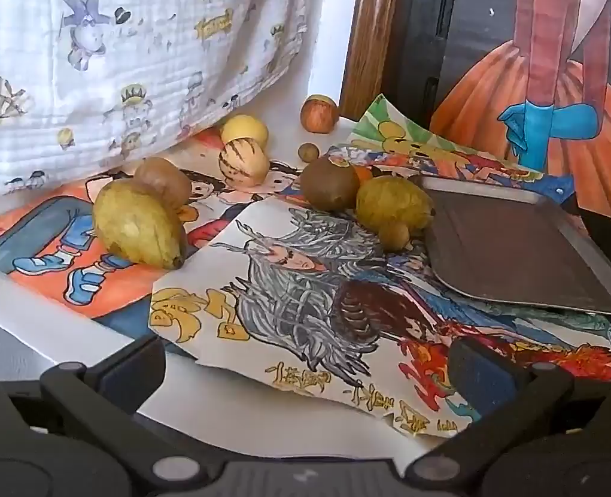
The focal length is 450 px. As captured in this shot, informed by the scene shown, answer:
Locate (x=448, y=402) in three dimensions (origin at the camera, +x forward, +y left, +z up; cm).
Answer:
(20.9, -7.3, -7.9)

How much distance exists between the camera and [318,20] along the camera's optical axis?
2.540ft

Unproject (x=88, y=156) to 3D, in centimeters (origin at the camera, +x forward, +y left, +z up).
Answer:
(33.1, 17.9, 7.5)

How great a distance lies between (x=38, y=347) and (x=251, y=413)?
11.8 cm

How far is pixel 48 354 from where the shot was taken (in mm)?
197

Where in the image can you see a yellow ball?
(243, 130)

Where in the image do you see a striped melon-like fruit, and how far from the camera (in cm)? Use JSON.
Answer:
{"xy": [243, 162], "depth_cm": 43.3}

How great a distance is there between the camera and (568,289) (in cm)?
34.7

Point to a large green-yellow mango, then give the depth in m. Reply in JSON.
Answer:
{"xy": [139, 229], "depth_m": 0.262}

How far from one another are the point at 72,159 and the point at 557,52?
1.003 meters

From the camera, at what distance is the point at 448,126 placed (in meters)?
0.995

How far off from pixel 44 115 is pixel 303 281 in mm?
222

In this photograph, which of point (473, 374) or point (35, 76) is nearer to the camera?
point (473, 374)

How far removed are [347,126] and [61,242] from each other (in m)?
0.638

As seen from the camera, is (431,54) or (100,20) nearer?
(100,20)

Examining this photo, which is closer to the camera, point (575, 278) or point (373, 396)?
point (373, 396)

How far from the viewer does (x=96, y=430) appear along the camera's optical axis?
67 mm

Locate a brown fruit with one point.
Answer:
(163,180)

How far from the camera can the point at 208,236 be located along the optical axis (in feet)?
1.122

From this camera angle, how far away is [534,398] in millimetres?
76

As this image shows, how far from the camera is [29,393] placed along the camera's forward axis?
0.260 feet
